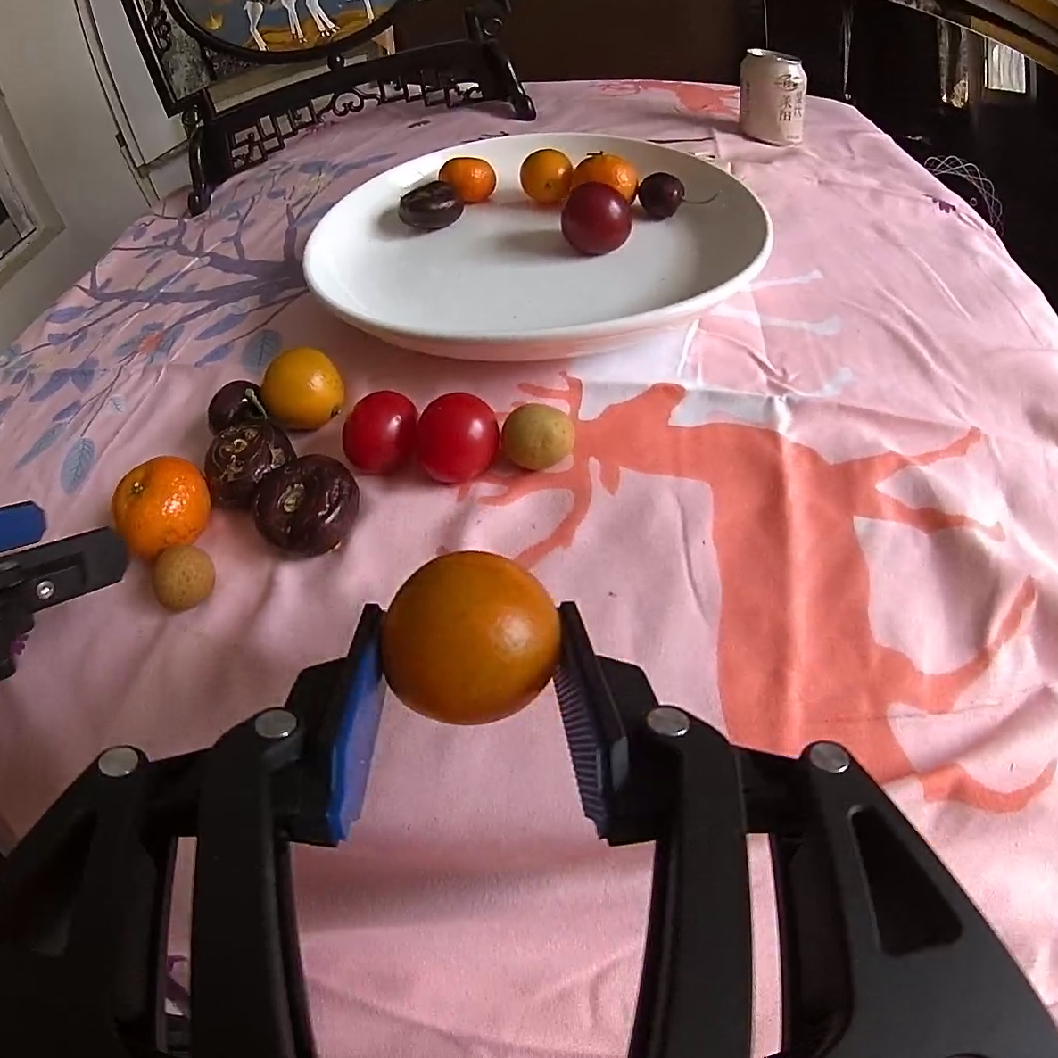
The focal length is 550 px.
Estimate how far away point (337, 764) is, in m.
0.070
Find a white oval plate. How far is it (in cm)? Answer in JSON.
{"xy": [493, 286], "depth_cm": 27.0}
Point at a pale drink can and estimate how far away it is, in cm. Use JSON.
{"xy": [772, 81], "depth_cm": 33.5}
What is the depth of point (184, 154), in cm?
125.6
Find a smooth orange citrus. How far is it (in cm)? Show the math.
Position in the image: (301, 391)
Edge pixels: (269, 415), (333, 364)
Size in pixels = √((333 − 269)² + (415 − 364)²) = 82 px
Physical size ≈ 3.5 cm
Depth = focal length × physical size / size in pixels = 550 × 3.5 / 82 = 23.5 cm
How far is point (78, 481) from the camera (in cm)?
24.8
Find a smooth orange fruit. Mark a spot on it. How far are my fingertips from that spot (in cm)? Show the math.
Where the fingertips would meet: pixel (479, 632), depth ≈ 12.9 cm
Smooth orange fruit: pixel (469, 629), depth ≈ 10.0 cm
Forward = object depth − fingertip depth = 10.0 − 12.9 = -2.9 cm
Right of the fingertips ≈ -0.2 cm
Down from the fingertips ≈ -0.9 cm
Straight-line distance = √(forward² + right² + down²) = √((-2.9)² + (-0.2)² + (-0.9)²) = 3.0 cm
